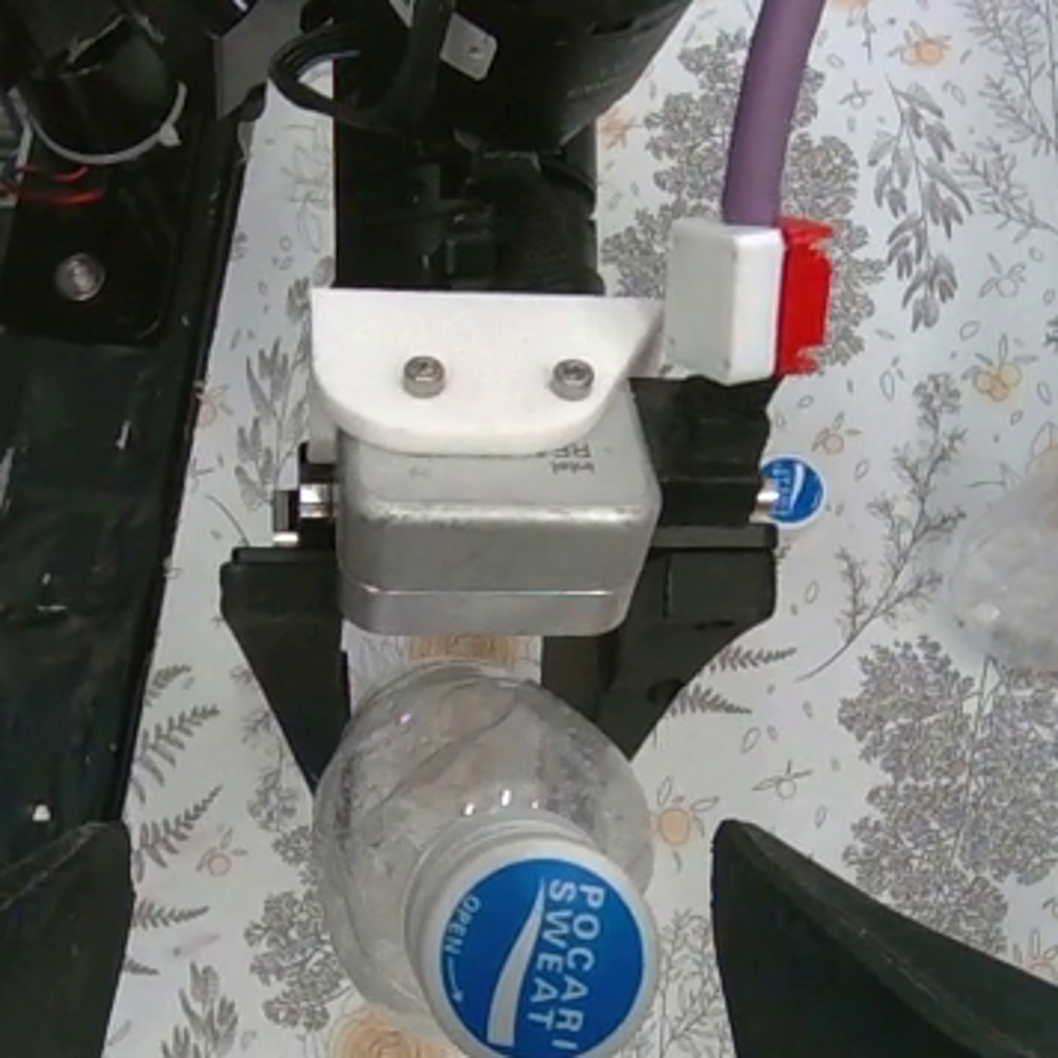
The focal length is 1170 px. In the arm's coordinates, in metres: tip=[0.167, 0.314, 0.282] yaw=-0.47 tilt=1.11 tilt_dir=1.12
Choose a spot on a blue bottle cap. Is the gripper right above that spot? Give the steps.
Blue bottle cap: pixel (530, 928)
Going straight down, the gripper lands at: (421, 857)
Error right in the picture ≈ 0.014 m
Error up in the picture ≈ -0.010 m
Picture right, in the arm's axes = (cos(yaw), sin(yaw)) = (cos(-0.47), sin(-0.47)) = (0.892, -0.453)
Picture up, in the arm's axes = (-sin(yaw), cos(yaw)) = (0.453, 0.892)
Move = error right · picture right + error up · picture up = 0.014 · (0.892, -0.453) + (-0.010) · (0.453, 0.892) = (0.008, -0.015) m
Goal = tip + move = (0.167, 0.314) + (0.008, -0.015) = (0.175, 0.299) m
Distance to move = √(0.008² + (-0.015)²) = 0.017 m
Lined up (within 0.02 m)? 0.017 < 0.02, so yes
